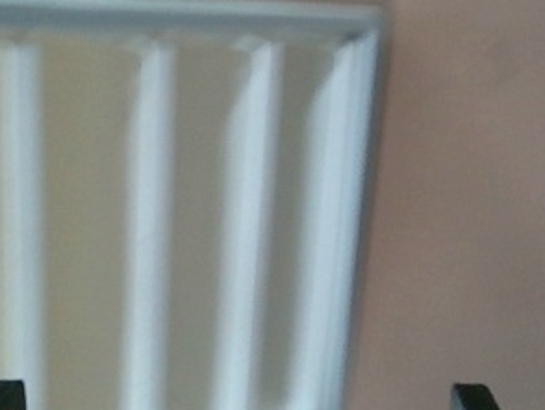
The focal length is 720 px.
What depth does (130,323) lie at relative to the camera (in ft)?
1.226

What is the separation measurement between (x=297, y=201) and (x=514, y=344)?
0.151 metres

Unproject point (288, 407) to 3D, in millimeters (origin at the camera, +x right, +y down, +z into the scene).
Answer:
(11, 133, 486)

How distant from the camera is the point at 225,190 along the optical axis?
0.401m

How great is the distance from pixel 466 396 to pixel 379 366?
32.8cm

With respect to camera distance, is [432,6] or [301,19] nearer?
[301,19]

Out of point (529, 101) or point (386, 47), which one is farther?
point (386, 47)

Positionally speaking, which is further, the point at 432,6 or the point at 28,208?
the point at 432,6

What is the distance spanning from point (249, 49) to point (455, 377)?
8.78 inches

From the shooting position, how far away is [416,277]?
43.4cm

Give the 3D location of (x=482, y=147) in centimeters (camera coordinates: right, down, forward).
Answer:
(11.5, -3.2, 38.8)

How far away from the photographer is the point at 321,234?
1.488 feet

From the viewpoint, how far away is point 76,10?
0.917 ft

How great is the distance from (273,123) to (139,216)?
87 mm

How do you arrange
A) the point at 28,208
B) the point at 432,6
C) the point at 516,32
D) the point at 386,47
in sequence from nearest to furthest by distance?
1. the point at 28,208
2. the point at 516,32
3. the point at 432,6
4. the point at 386,47

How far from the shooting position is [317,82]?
1.388 ft

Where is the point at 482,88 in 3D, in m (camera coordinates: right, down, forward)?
(0.114, -0.063, 0.383)

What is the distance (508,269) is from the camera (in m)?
0.388

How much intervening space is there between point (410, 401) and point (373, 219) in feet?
0.374

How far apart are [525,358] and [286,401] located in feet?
0.548

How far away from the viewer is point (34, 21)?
0.269 m

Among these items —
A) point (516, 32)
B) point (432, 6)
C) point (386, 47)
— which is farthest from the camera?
point (386, 47)

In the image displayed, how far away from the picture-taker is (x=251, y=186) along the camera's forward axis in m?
0.396
